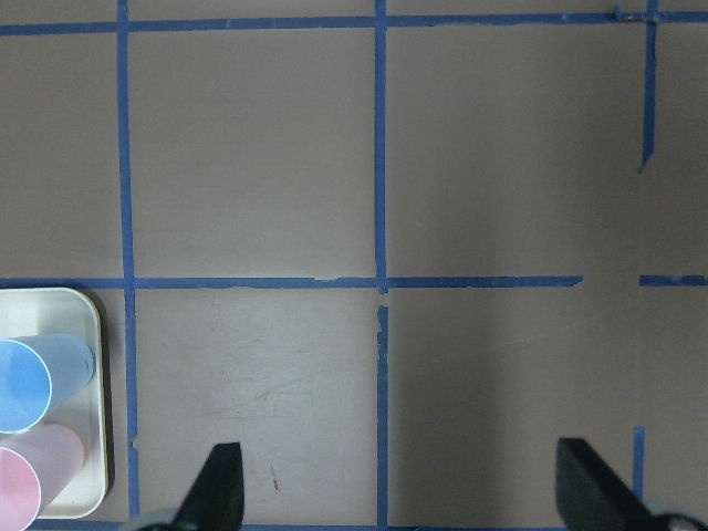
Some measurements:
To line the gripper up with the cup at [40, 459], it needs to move 28.1 cm left.
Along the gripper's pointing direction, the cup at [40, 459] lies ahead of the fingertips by 25.9 cm.
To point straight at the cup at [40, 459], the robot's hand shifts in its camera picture down.
